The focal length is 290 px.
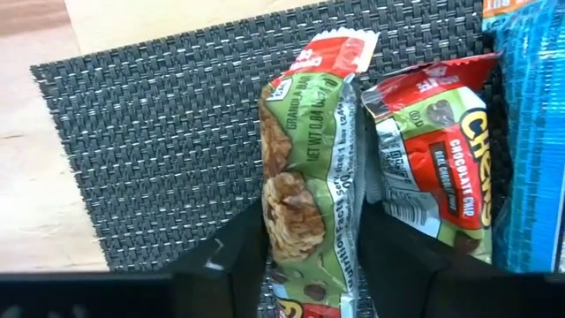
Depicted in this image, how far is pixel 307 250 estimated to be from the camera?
85 millimetres

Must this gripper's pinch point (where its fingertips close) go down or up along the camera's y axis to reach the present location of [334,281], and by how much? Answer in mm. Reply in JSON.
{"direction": "down", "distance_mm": 18}

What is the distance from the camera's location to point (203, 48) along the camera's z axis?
0.098 m

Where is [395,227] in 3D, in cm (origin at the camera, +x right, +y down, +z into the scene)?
(3.1, 1.8, 8.0)

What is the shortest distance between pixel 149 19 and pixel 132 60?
15mm

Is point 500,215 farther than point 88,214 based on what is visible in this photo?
No

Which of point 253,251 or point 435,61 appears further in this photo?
point 435,61

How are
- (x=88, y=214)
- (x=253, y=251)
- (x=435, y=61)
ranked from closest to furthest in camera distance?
(x=253, y=251), (x=435, y=61), (x=88, y=214)

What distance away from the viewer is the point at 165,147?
0.108 meters

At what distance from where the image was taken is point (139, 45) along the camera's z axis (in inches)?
3.92

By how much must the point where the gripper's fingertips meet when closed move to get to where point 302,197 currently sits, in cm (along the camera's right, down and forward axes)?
(-0.5, -0.9, -2.9)

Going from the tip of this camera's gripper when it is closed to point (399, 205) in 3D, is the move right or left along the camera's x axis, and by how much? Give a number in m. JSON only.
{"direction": "right", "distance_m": 0.025}

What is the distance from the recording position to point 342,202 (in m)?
0.081

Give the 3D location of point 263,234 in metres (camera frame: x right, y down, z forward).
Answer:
(-0.006, 0.021, 0.084)

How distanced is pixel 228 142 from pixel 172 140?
21 millimetres

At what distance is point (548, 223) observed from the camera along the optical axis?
0.075 meters

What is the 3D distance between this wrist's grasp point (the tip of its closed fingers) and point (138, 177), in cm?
6.9

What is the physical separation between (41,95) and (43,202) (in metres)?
0.044

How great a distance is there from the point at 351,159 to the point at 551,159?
50 millimetres

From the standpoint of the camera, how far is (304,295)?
92 mm

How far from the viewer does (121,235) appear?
119 mm

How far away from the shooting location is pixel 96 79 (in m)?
0.104

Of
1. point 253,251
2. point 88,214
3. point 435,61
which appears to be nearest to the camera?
point 253,251

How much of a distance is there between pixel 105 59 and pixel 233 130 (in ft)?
0.171

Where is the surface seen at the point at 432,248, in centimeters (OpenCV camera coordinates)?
(3.5, 2.1, 6.7)
